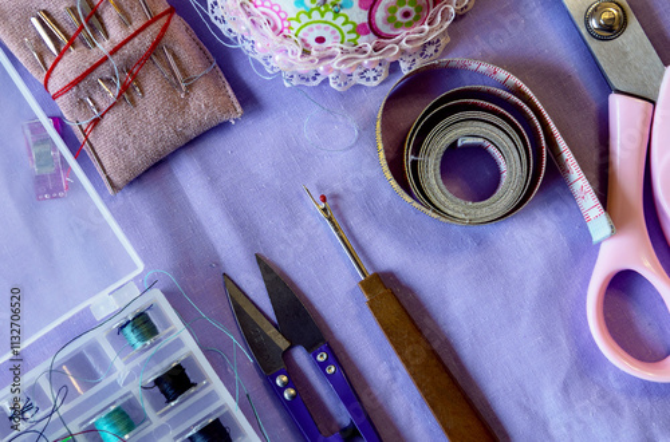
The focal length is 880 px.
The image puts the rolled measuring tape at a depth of 17 inches.
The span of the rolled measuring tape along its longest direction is 5 inches.
